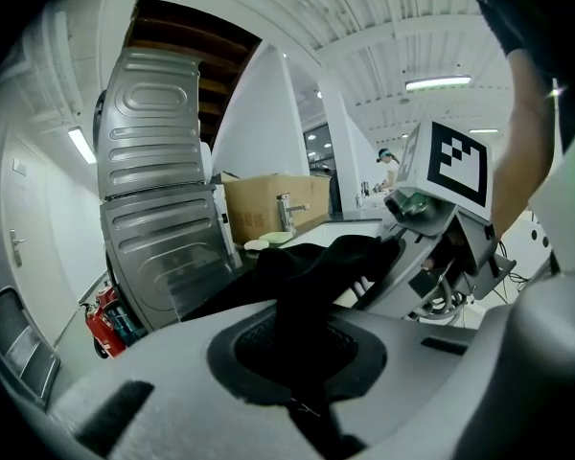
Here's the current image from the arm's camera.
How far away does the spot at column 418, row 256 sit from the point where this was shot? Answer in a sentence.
The spot at column 418, row 256 lies at roughly 7.8 cm from the camera.
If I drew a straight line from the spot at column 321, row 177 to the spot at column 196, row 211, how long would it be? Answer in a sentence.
The straight-line distance between the spot at column 321, row 177 and the spot at column 196, row 211 is 75.2 cm.
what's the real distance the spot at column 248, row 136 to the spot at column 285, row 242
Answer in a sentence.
distance from the spot at column 248, row 136 to the spot at column 285, row 242 is roughly 156.2 cm
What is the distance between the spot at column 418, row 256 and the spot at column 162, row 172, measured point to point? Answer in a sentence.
Between the spot at column 418, row 256 and the spot at column 162, row 172, the distance is 78.5 cm.
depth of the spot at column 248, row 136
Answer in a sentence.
Looking through the camera, the spot at column 248, row 136 is about 149.1 cm away.
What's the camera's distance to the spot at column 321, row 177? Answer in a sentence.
The spot at column 321, row 177 lies at roughly 89.9 cm from the camera.
